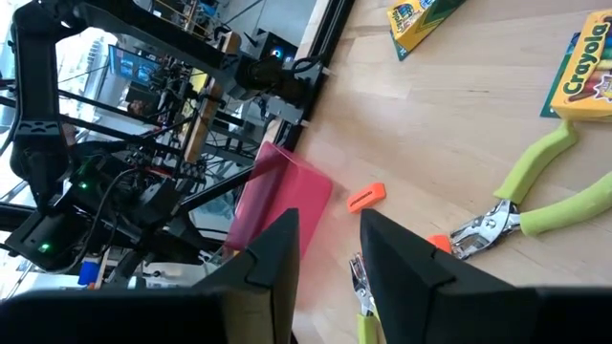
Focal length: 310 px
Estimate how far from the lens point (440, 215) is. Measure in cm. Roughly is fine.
Approx. 31 centimetres.

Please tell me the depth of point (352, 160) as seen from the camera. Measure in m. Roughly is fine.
Approx. 0.46 metres.

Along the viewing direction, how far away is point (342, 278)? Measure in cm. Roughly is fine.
Approx. 40 centimetres.

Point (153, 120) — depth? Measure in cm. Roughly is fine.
Approx. 274 centimetres.

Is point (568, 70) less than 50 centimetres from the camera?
Yep.

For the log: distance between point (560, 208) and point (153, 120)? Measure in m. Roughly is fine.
Approx. 2.99 metres.

